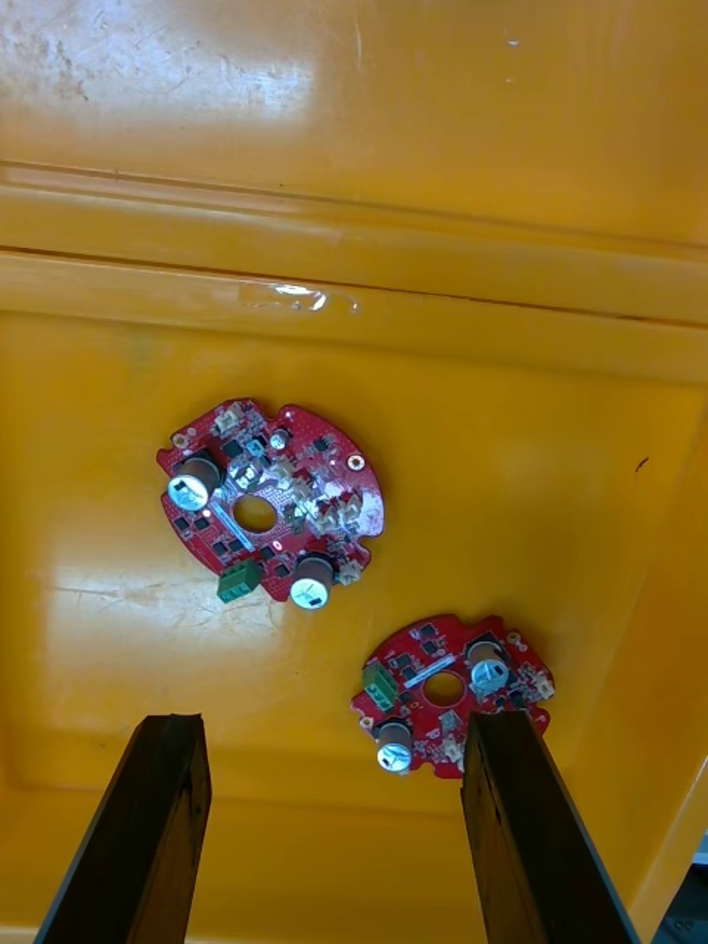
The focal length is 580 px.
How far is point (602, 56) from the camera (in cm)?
18.2
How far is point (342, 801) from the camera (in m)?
0.318
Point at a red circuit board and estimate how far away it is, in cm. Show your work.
Location: (412, 657)
Edges: (371, 735), (529, 649)
Apparent size = sqrt((529 - 371)^2 + (735 - 649)^2) = 180 px
Real size ≈ 8.8 cm
Depth = focal length * real size / apparent size = 580 * 8.8 / 180 = 28.4 cm
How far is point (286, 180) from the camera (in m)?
0.197
